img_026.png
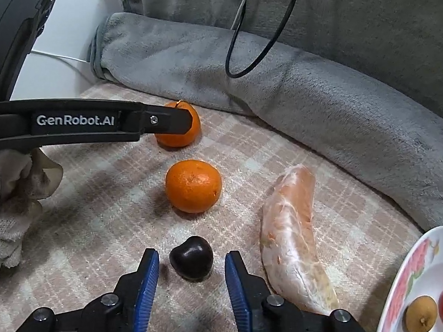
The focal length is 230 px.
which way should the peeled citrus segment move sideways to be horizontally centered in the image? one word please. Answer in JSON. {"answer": "left"}
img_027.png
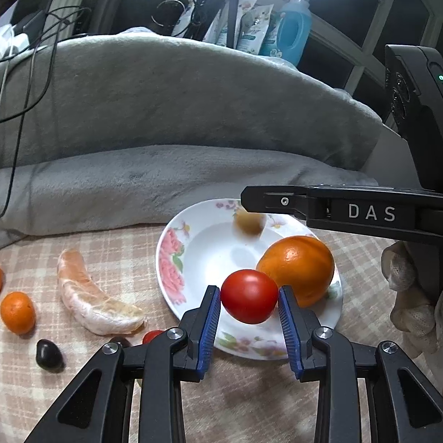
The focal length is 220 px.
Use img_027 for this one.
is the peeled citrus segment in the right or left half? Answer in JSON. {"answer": "left"}
